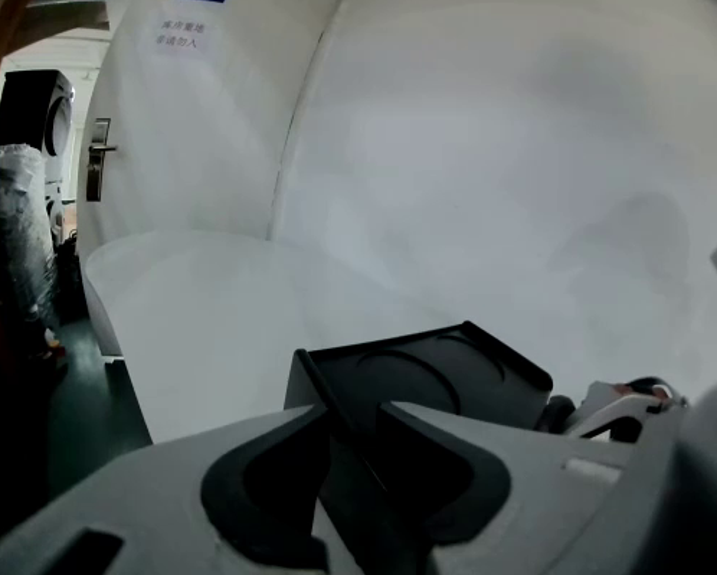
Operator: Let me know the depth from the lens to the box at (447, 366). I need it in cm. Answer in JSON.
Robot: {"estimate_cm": 17.8}
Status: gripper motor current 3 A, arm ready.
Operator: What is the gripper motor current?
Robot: The gripper motor current is 3 A.
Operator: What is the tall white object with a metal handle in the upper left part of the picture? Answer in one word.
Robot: Door
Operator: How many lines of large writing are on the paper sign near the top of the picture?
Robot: Two lines
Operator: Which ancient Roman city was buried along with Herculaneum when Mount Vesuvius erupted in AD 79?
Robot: Pompeii was buried along with Herculaneum.
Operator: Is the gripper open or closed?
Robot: The gripper is partly open, with a gap between its fingers.
